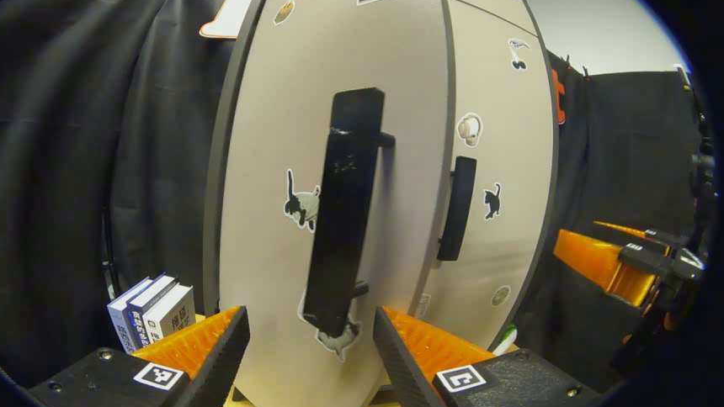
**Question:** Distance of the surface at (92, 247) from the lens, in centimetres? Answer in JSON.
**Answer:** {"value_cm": 39.6}

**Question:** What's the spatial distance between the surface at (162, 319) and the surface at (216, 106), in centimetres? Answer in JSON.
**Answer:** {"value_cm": 57.2}

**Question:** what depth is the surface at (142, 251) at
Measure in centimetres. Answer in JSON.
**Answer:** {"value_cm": 54.1}

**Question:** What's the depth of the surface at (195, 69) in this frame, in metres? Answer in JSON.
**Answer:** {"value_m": 0.525}

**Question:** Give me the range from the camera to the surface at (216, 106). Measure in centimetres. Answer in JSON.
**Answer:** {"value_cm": 56.8}

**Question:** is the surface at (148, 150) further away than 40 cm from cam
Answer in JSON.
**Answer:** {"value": true}

